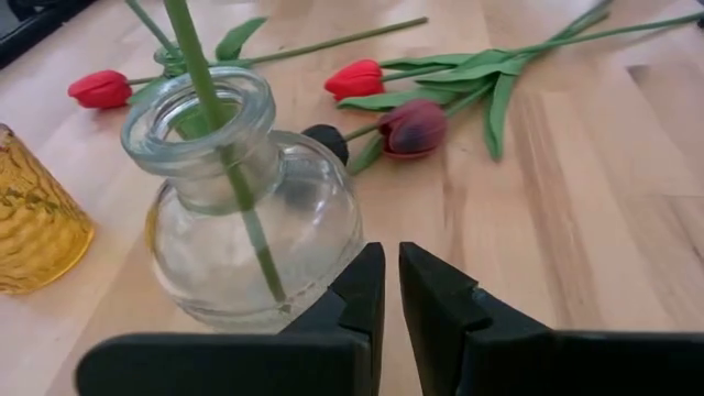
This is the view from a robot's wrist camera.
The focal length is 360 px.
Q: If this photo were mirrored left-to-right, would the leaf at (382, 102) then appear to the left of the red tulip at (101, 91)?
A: yes
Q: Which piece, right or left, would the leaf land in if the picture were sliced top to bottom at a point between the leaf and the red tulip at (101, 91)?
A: right
